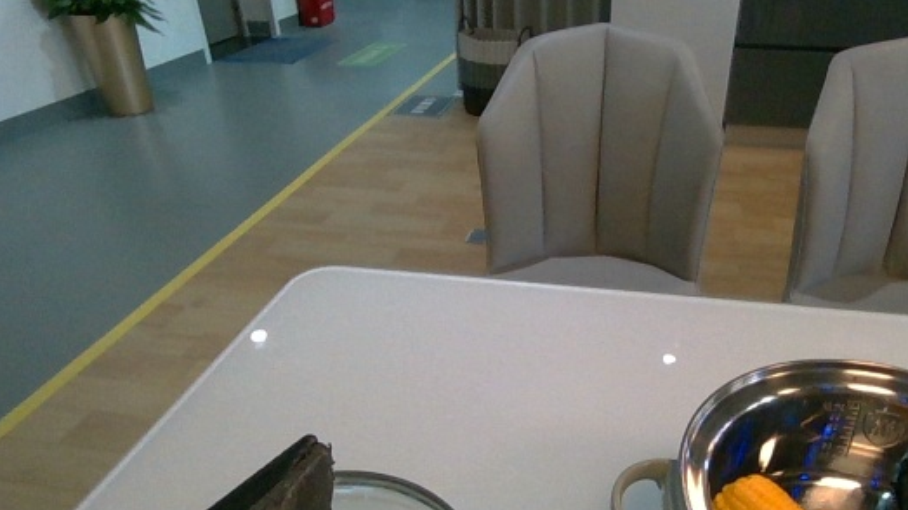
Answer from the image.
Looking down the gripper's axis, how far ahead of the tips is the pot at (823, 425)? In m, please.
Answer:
0.294 metres.
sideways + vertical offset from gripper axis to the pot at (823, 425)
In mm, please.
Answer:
181 millimetres to the right, then 234 millimetres down.
